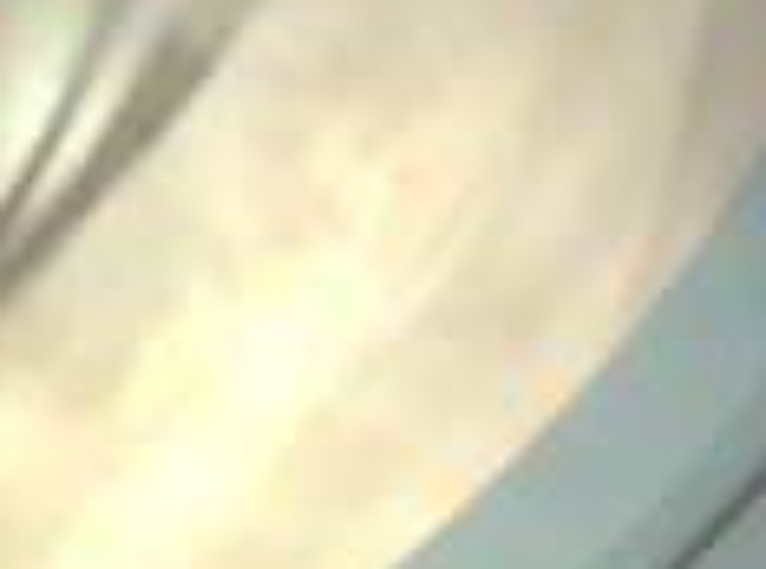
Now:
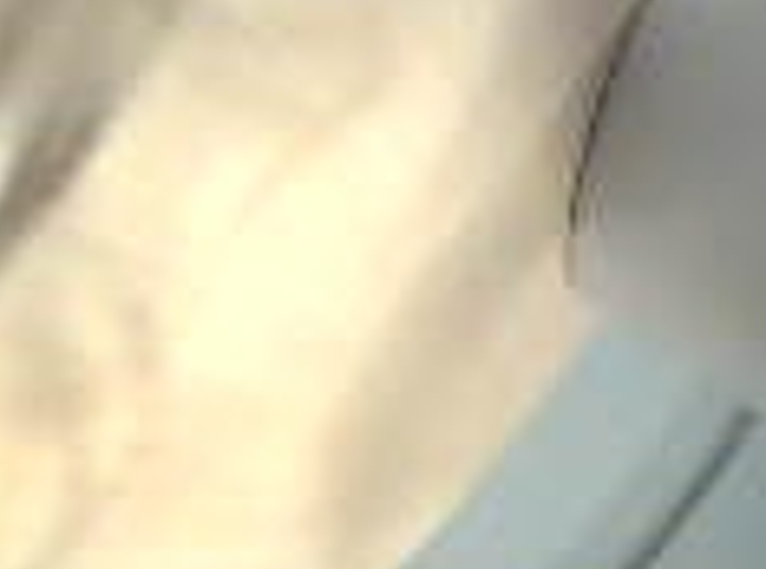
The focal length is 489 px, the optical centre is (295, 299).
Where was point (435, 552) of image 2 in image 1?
[585, 441]
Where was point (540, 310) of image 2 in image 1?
out of view
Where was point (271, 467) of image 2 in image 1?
out of view
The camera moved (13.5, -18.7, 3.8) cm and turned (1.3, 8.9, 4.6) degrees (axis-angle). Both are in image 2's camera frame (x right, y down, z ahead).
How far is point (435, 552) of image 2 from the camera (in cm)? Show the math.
Match in image 1: (585, 441)
Lens distortion: too large to triangulate
Estimated depth ~ 68.3 cm
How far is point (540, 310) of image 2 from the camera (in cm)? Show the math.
Match in image 1: out of view, so can't triangulate
Estimated depth ~ 19.7 cm
